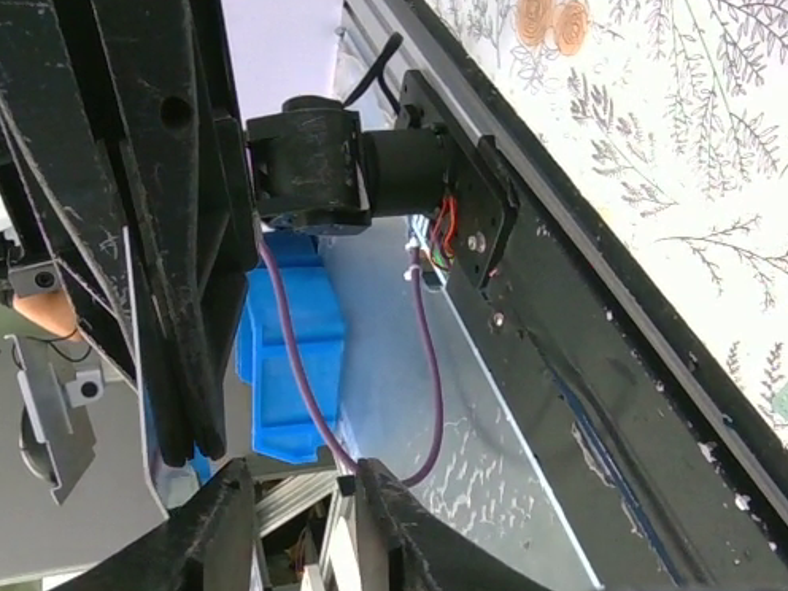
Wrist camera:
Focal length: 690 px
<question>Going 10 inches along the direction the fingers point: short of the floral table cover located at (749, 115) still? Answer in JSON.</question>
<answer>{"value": false}</answer>
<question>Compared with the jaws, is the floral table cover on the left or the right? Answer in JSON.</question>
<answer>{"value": "right"}</answer>
